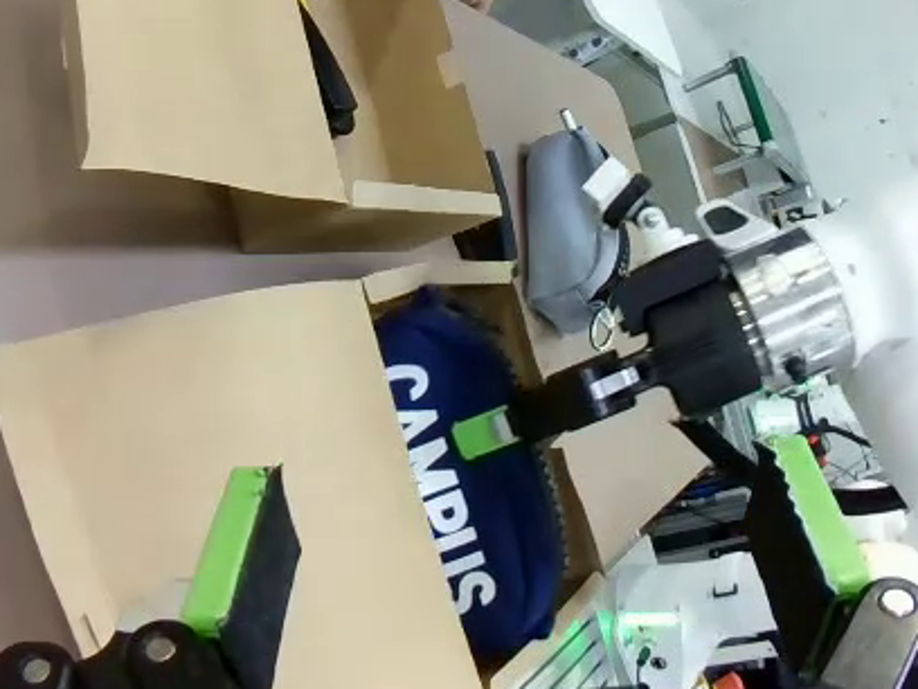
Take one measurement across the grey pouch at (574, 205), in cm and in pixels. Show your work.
Real size ≈ 21.0 cm
Edges: (574, 129), (574, 332)
Apparent size = 332 - 129 = 203 px
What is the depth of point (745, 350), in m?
0.415
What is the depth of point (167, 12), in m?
0.323
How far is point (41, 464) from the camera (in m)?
0.269
